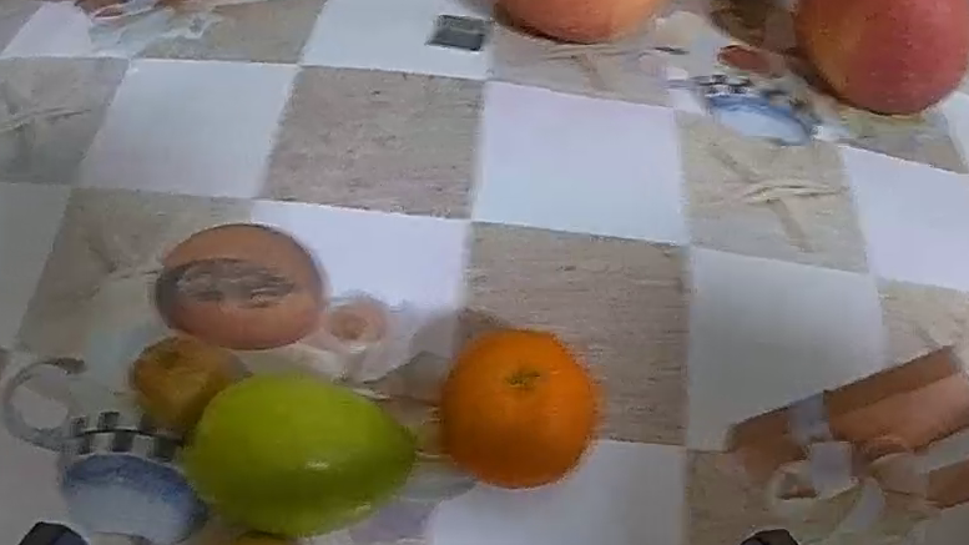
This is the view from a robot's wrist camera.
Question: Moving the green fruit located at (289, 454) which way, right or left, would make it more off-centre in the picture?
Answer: Left

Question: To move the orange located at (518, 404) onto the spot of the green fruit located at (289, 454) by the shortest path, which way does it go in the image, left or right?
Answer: Left

